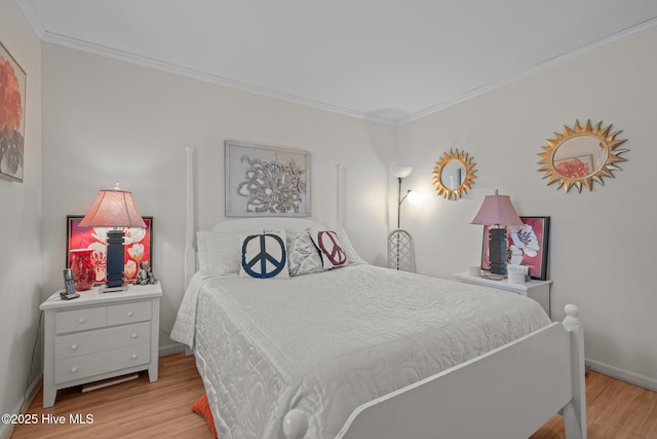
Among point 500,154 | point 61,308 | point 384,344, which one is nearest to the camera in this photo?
point 384,344

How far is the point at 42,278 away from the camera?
2131 mm

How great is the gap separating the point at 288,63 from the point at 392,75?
3.06 ft

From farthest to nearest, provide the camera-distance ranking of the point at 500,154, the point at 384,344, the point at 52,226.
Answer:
the point at 500,154 > the point at 52,226 > the point at 384,344

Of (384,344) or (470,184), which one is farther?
(470,184)

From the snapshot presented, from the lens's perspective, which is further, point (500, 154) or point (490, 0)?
point (500, 154)

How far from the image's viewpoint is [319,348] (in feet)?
3.43

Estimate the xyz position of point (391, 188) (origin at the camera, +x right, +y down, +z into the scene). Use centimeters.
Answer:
(83, -40, 398)

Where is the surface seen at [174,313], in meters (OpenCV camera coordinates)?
(-1.32, 0.80, 2.58)

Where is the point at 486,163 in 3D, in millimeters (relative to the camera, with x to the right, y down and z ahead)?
(1561, -549, 3002)

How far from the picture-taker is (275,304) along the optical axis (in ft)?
5.18

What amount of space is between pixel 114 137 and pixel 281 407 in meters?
2.45

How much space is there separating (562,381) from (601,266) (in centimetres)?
129

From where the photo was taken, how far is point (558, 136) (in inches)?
97.0

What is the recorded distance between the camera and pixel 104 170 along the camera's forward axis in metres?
2.34

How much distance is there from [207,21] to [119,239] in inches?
63.0

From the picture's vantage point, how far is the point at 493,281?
2.54 meters

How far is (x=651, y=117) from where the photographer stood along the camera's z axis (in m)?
2.04

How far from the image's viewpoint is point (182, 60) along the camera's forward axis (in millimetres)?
2496

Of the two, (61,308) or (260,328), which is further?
(61,308)

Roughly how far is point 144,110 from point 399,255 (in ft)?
10.3

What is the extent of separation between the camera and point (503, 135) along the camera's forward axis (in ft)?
9.39

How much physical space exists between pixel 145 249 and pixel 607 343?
3.59 meters
